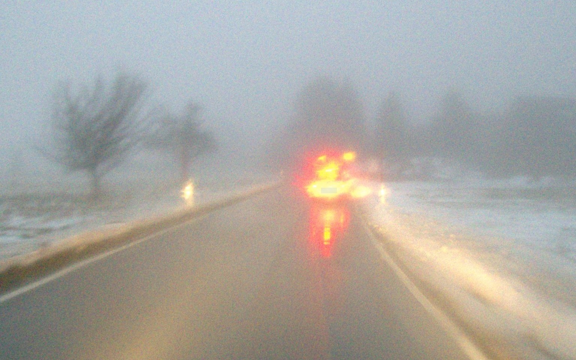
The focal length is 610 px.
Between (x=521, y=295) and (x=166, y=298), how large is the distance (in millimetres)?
4214

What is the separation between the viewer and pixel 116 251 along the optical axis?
35.4 feet

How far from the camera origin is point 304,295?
23.9 ft

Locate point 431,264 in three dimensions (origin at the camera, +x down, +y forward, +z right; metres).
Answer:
(1.38, 10.38, 2.45)

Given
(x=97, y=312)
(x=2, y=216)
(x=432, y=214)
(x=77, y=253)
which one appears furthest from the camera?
(x=2, y=216)

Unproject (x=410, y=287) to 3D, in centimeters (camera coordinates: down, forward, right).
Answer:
(138, 821, 165)

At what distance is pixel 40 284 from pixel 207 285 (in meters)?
2.14

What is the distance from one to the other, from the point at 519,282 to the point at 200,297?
4.08 metres

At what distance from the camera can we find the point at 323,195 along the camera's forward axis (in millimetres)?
26519

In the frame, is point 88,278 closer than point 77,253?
Yes

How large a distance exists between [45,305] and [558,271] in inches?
271

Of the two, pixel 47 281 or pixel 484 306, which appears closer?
pixel 484 306

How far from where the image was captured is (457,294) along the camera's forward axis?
7.90m

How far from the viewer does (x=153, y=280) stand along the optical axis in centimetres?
814

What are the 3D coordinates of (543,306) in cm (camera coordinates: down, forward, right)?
(133, 676, 284)

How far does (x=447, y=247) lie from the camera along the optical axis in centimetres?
1089

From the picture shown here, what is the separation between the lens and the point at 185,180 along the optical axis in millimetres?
20857

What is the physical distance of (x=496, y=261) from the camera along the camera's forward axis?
30.9ft

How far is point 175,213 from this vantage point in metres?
18.4

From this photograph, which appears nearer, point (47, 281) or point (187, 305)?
point (187, 305)

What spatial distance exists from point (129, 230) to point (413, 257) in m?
6.39

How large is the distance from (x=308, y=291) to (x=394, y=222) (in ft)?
29.4

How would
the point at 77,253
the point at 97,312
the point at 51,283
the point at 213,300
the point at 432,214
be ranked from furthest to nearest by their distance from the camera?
1. the point at 432,214
2. the point at 77,253
3. the point at 51,283
4. the point at 213,300
5. the point at 97,312
